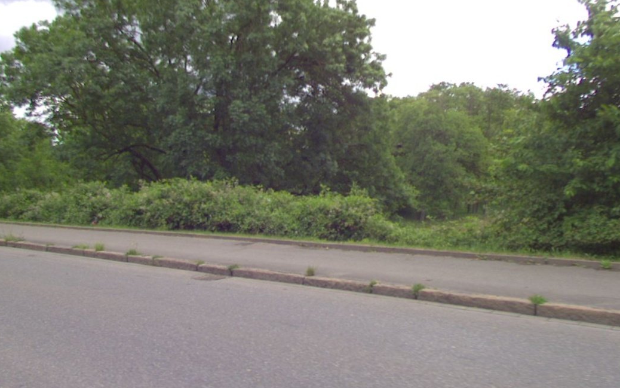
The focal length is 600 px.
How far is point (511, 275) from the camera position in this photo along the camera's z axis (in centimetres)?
786

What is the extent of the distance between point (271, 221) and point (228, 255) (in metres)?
3.63

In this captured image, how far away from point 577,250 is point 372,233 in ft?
17.2

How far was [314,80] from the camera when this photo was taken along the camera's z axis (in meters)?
29.3

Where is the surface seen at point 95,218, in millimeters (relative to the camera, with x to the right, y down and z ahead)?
(-6947, 770, 19060)

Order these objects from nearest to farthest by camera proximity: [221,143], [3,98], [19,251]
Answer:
[19,251]
[221,143]
[3,98]

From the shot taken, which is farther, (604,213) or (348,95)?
(348,95)

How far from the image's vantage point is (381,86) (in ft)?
83.3

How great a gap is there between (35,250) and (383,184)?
72.5ft

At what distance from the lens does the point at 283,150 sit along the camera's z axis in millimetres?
27211

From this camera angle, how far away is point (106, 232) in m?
16.1

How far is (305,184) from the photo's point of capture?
3453cm

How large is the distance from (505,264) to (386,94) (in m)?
18.2

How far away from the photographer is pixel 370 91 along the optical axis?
2570 cm

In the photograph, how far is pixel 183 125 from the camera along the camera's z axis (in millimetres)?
26178

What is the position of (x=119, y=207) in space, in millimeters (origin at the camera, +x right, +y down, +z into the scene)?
(-5949, 392, 18438)

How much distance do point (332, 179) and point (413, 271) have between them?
84.1 feet

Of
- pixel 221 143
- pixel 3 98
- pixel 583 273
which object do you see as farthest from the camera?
pixel 3 98

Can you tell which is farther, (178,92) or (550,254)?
(178,92)

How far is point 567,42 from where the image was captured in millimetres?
10061

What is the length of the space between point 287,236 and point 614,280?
7.27 m

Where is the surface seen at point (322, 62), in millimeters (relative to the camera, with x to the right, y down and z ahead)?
(610, -6606, 30739)

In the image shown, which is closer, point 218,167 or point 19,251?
point 19,251
